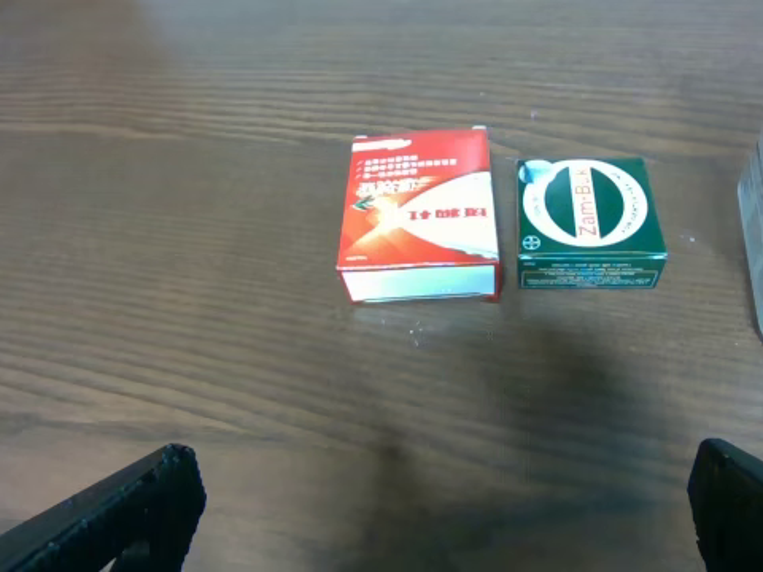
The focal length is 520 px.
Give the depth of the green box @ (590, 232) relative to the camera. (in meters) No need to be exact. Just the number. 0.23
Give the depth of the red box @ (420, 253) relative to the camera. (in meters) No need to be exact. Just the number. 0.23
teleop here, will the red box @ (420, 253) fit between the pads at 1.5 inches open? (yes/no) No
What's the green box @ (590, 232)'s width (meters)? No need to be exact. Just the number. 0.06
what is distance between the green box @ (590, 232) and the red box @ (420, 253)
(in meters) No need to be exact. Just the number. 0.08
